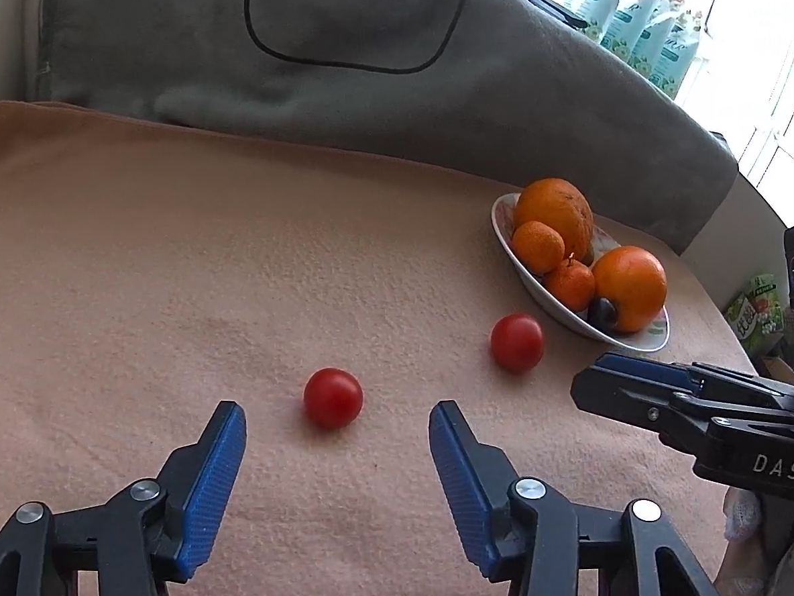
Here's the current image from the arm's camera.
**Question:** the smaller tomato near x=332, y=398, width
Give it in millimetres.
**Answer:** 26

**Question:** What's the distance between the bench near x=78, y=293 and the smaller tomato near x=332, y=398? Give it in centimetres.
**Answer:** 13.7

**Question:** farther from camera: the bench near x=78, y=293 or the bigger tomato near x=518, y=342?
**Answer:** bigger tomato

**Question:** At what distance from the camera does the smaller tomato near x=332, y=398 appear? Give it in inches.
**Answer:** 6.5

